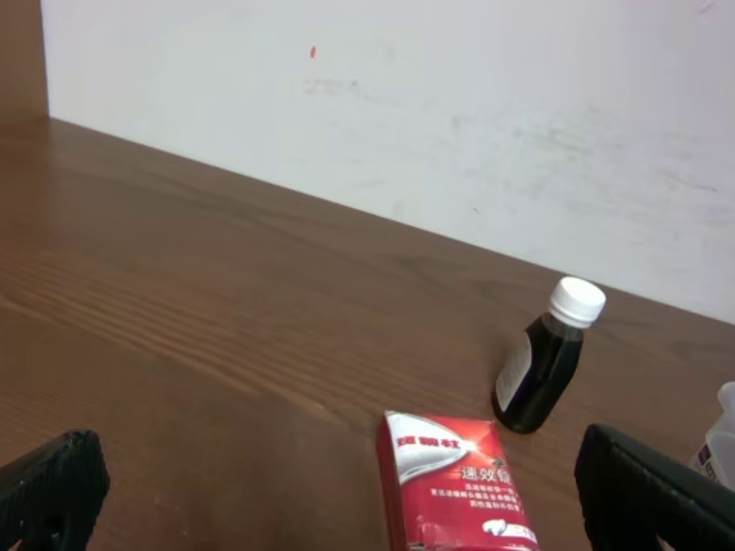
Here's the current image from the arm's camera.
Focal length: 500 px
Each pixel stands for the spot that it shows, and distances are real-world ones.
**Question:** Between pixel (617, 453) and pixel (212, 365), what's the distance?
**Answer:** About 30.1 cm

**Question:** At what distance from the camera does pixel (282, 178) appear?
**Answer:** About 63.1 cm

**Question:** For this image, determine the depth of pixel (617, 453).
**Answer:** About 8.2 cm

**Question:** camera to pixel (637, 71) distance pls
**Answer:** About 50.8 cm

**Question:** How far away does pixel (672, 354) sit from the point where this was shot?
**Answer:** About 51.7 cm

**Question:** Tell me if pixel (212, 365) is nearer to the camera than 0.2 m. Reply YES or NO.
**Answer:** NO

